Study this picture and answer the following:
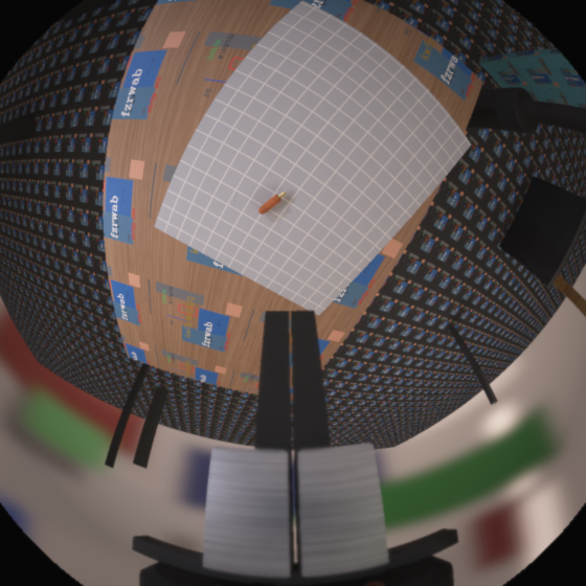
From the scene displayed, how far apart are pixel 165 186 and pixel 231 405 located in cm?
274.8

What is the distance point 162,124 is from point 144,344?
0.471 meters

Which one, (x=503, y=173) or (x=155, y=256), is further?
(x=503, y=173)

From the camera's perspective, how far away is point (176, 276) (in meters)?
0.345

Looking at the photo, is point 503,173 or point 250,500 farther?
point 503,173

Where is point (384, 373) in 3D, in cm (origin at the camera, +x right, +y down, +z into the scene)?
(94.9, 83.0, 208.9)

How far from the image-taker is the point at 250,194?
0.273 metres

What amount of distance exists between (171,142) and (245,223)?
16.1cm

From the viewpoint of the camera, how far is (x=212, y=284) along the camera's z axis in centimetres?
35.6

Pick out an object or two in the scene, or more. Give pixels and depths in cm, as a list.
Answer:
- plug (271, 203): 27.1 cm

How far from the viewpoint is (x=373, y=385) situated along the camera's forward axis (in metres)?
2.230

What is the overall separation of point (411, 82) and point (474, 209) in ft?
4.696

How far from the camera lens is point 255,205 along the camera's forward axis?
0.927 feet

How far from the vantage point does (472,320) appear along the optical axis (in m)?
1.702

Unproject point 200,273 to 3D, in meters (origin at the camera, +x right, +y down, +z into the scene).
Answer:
(-0.151, -0.032, 0.343)

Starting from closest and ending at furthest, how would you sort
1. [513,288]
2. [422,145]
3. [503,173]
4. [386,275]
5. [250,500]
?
[250,500], [422,145], [386,275], [503,173], [513,288]

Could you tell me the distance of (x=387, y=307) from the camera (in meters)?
1.556

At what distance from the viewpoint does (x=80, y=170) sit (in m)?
0.838
